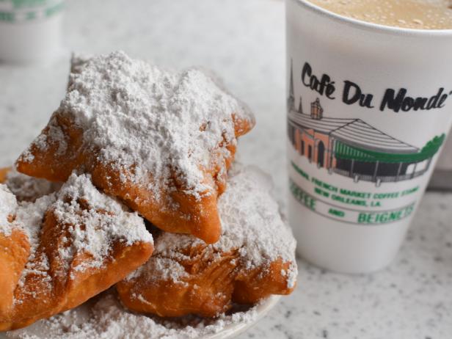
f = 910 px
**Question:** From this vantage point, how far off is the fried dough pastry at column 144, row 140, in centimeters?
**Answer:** 41.0 cm.

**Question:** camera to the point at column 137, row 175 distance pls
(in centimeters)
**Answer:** It's 40.5 cm away.

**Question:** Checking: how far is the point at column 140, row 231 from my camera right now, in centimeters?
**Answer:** Roughly 40.0 cm from the viewpoint.

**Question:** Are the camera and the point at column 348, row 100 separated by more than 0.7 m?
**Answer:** No

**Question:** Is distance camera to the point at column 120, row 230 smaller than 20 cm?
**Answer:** No

